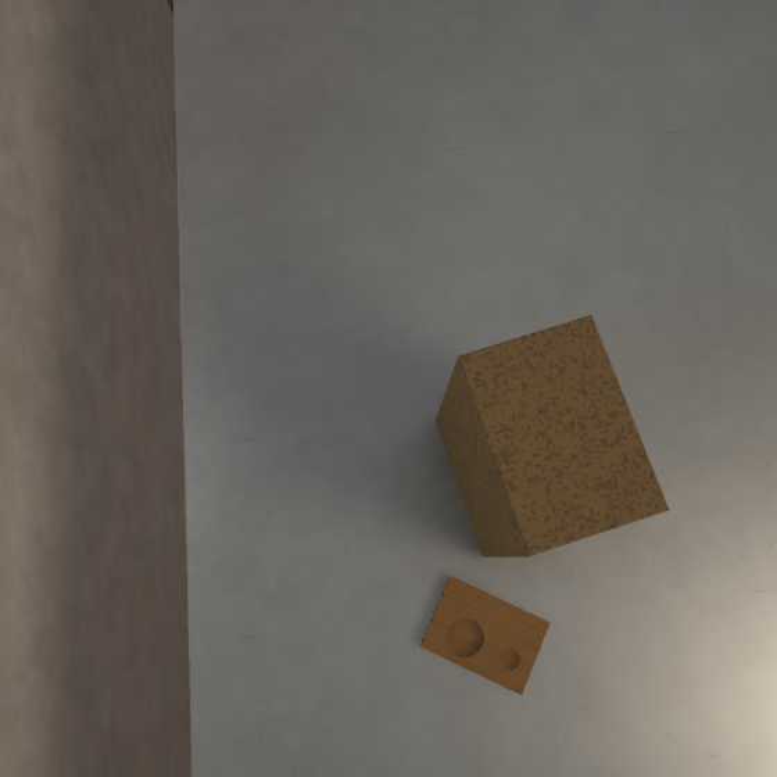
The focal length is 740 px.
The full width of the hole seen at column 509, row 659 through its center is 1.8 cm.
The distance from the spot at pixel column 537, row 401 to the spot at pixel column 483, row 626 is 27.0 cm.
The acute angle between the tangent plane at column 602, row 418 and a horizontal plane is 0°.
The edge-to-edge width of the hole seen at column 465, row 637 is 3.3 cm.
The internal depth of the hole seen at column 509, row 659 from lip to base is 0.4 cm.
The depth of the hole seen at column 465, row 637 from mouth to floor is 0.6 cm.
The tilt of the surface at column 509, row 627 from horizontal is 0°.
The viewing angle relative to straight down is 13°.
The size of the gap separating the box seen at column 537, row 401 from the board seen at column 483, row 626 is 2.7 cm.
